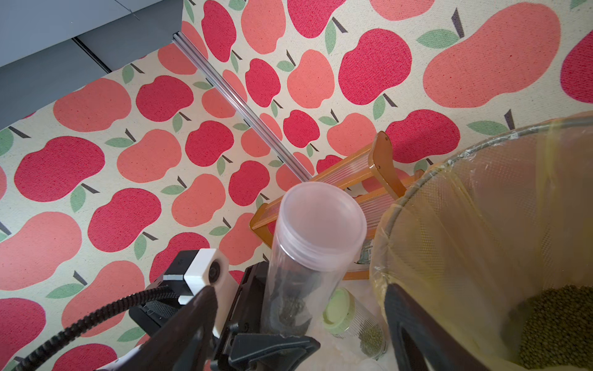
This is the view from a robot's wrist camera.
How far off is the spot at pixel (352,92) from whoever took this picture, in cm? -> roughly 56.7 cm
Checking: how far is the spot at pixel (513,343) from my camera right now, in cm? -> roughly 28.3 cm
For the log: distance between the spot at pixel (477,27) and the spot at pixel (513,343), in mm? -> roughly 458 mm
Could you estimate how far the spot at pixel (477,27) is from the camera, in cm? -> roughly 35.6 cm
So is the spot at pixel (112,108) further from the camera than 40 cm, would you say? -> yes
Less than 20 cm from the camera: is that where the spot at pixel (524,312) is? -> no
